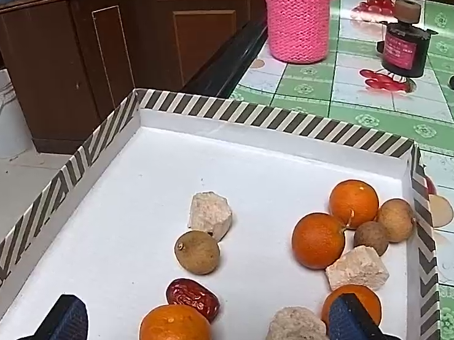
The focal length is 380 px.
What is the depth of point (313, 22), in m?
0.388
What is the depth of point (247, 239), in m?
0.228
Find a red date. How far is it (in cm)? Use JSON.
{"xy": [182, 292], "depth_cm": 18.4}
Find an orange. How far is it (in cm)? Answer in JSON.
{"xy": [176, 333], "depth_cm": 15.6}
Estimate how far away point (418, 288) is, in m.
0.181
